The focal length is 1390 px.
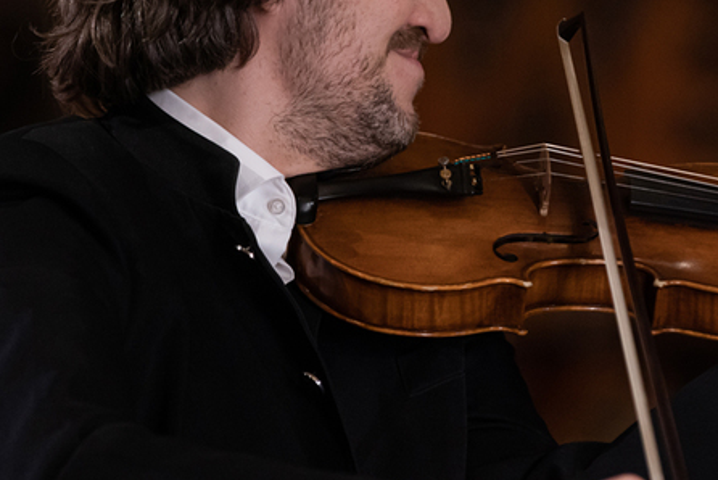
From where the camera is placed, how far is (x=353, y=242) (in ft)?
4.91

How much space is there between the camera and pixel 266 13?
5.14 feet

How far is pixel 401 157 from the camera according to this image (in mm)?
1730

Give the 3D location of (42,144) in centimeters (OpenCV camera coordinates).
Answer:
(-31, -9, 137)

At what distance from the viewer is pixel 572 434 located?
279 inches

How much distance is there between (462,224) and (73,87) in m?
0.51

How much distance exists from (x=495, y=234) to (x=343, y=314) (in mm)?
234

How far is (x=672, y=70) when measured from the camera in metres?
7.13

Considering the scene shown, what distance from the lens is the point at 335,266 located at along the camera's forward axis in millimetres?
1429

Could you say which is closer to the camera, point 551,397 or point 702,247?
point 702,247

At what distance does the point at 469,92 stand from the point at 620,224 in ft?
20.7

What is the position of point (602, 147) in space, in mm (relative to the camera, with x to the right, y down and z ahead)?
(240, -91, 1355)

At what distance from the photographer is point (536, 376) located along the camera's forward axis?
722 cm

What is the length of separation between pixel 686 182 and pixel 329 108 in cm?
45

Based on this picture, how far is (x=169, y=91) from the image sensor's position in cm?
162

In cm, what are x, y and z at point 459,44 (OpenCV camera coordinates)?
(54, -106, 748)

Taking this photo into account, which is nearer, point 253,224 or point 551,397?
point 253,224

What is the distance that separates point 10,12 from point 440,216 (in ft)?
20.5

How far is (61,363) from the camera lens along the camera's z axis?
111cm

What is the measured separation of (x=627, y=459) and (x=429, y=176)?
0.42 metres
